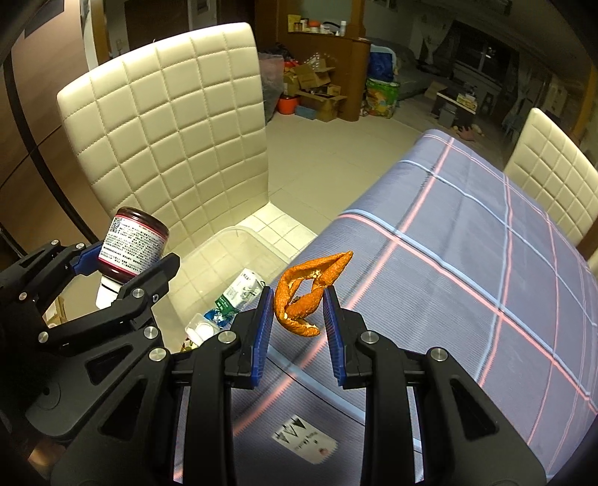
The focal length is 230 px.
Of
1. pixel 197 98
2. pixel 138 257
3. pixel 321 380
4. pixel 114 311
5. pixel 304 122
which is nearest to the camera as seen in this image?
pixel 114 311

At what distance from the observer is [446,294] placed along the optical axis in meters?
0.193

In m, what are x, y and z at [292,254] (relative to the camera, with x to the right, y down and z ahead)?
(-0.017, 0.037, 0.589)

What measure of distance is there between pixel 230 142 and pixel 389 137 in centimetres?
194.9

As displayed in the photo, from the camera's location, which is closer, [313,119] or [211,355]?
[211,355]

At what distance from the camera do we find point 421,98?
3.020 meters

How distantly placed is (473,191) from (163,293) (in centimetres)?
42.9

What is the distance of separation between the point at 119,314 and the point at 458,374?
0.460ft

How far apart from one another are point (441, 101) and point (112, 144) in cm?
338.8

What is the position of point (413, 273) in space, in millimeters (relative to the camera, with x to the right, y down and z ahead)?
(114, 33, 208)

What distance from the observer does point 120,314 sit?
0.267ft

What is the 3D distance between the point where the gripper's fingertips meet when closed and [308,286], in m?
0.047

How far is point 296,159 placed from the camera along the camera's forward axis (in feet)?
5.286

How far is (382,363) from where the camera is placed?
6.3 centimetres

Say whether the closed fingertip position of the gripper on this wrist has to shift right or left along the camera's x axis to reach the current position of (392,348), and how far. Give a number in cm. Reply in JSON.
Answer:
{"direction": "right", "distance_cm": 3.1}

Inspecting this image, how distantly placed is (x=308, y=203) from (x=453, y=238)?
1141 mm

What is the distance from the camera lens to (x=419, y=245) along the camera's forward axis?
22.8 cm

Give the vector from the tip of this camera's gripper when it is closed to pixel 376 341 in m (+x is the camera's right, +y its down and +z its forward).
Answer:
(0.026, -0.001, -0.056)

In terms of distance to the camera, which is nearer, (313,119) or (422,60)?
(313,119)

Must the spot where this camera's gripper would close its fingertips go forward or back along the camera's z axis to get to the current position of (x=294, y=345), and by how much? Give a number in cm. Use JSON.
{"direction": "forward", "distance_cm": 3.8}

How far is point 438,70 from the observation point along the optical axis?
11.462 feet

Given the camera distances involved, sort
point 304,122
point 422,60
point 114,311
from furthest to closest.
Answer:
point 422,60 > point 304,122 > point 114,311

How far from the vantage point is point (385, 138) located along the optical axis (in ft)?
6.251

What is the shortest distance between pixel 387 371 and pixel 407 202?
0.251 meters

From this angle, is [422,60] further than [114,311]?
Yes

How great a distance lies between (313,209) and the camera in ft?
4.342

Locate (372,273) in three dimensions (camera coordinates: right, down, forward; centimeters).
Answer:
(6.9, 3.2, 20.7)
